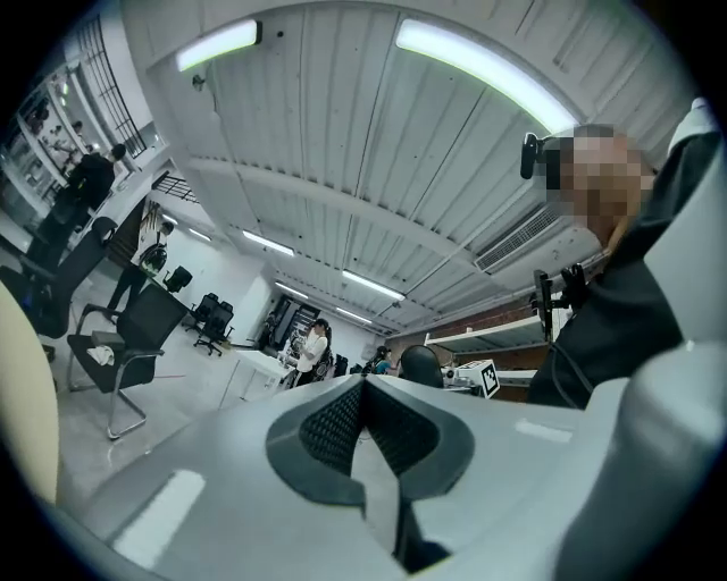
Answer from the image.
range to the point at <337, 346> (m):
4.91
range to the point at <408, 169> (m):
1.45
range to the point at <453, 192> (m):
1.47
range to the point at <452, 173> (m):
1.31
range to the point at <344, 192> (m):
1.97
range to the point at <339, 268> (m):
3.81
sensor-to-point at <249, 358> distance (m):
1.61
